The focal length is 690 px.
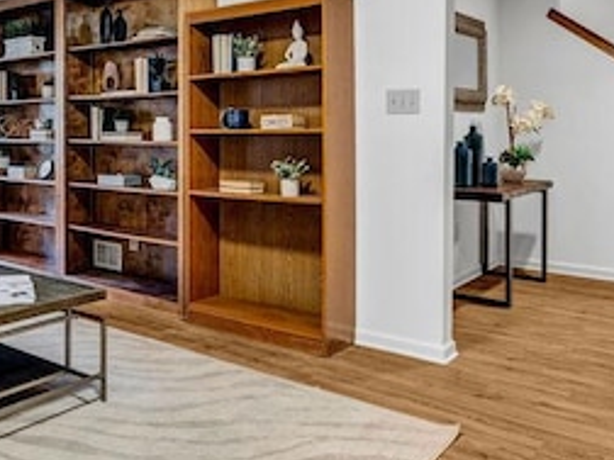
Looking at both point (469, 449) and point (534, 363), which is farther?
point (534, 363)

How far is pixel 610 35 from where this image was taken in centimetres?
639

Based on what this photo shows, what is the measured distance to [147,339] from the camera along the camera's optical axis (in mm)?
3730

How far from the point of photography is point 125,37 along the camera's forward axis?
4416 mm

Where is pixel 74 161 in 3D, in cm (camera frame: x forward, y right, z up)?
(464, -164, 47)

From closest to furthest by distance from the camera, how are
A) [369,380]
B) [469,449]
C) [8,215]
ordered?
[469,449] < [369,380] < [8,215]

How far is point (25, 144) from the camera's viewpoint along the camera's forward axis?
5293mm

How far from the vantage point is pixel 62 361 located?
3.28 meters

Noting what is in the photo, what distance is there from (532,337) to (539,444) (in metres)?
1.38

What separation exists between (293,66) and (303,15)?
42 cm

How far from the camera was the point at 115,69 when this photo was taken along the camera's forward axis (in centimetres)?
453

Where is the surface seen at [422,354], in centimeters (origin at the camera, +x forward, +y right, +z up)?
(374, 53, -59)

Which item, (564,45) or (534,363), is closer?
(534,363)

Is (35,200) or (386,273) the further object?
(35,200)

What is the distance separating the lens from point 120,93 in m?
4.27

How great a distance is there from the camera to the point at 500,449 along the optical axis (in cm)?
283

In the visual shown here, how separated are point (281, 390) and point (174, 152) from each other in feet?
6.26

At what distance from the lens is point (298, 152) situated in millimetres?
4013

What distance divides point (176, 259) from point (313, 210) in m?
1.07

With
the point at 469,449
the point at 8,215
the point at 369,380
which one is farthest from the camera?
the point at 8,215

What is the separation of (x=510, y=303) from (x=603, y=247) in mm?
1349

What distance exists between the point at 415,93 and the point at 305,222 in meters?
0.95

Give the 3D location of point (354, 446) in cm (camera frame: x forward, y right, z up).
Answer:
(271, 14, -76)
